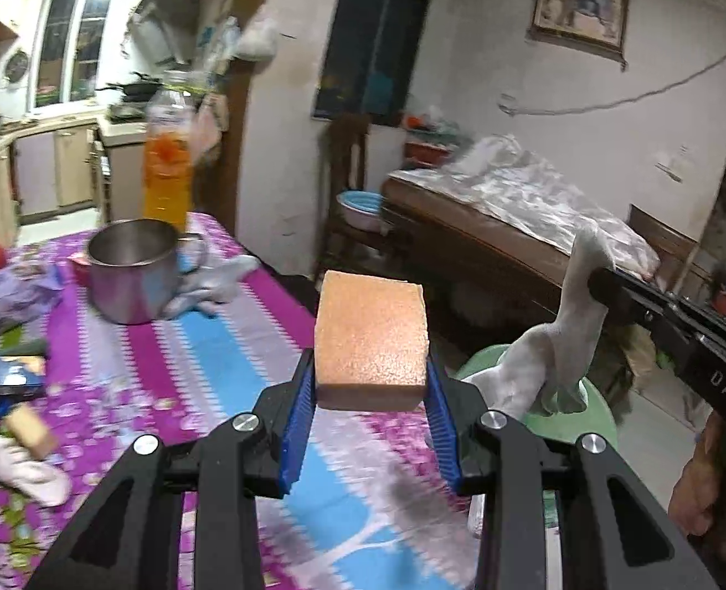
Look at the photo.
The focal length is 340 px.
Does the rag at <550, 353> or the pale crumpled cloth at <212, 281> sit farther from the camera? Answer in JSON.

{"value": "pale crumpled cloth"}

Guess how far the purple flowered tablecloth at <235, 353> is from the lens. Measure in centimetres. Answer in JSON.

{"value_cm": 36.1}

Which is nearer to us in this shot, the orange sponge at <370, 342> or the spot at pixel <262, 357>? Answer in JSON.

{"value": "orange sponge at <370, 342>"}

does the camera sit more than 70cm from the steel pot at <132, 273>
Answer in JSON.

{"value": false}

